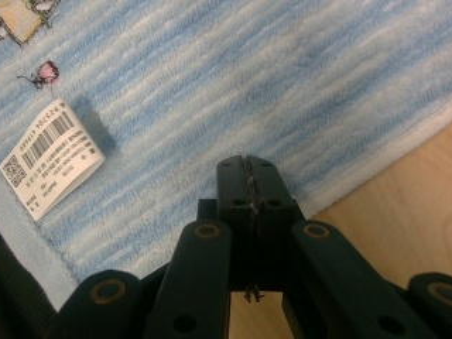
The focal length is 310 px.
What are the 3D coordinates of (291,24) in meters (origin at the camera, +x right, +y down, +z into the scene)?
(0.028, -0.063, 0.134)

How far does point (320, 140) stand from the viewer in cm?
13.4

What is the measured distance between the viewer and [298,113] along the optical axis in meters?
0.134

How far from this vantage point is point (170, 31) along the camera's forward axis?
13.7cm

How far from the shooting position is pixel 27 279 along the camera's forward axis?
14.9 centimetres

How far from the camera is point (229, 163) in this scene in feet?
0.349

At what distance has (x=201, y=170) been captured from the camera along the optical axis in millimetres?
137

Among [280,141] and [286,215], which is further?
[280,141]

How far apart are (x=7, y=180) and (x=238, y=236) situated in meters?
0.124

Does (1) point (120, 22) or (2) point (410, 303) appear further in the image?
(1) point (120, 22)

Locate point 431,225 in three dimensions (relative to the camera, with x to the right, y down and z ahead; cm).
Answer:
(8.5, 2.3, 13.0)

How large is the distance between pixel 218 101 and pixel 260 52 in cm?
2.8

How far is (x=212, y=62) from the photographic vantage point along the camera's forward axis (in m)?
0.136

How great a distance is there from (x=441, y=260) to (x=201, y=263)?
117mm

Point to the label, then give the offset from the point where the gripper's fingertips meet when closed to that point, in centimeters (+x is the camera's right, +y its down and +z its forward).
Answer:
(51,154), offset (-8.1, -1.3, 1.9)

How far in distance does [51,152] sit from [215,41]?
0.087m

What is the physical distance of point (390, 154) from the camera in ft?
0.430
